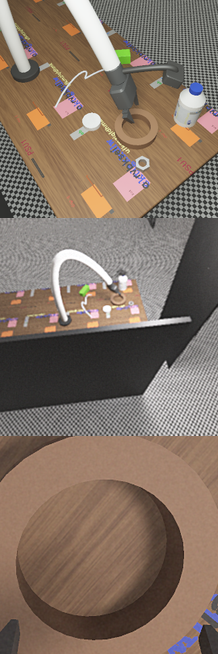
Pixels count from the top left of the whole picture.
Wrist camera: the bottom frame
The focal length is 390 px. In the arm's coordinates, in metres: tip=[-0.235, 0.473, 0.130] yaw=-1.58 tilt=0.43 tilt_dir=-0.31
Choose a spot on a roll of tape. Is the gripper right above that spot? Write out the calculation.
Roll of tape: pixel (134, 622)
Going straight down, the gripper lands at: (83, 559)
Gap right in the image ~ 0.023 m
Gap up in the image ~ -0.027 m
Image right, in the arm's axes = (cos(yaw), sin(yaw)) = (cos(-1.58), sin(-1.58)) = (-0.009, -1.000)
Image up, in the arm's axes = (-sin(yaw), cos(yaw)) = (1.000, -0.009)
Move = gap right * image right + gap up * image up = 0.023 * (-0.009, -1.000) + (-0.027) * (1.000, -0.009) = (-0.027, -0.023) m
Goal = tip + move = (-0.235, 0.473) + (-0.027, -0.023) = (-0.262, 0.450) m
Length of the move = sqrt((-0.027)**2 + (-0.023)**2) = 0.035 m
Lined up (within 0.02 m)? 0.035 >= 0.02, so no
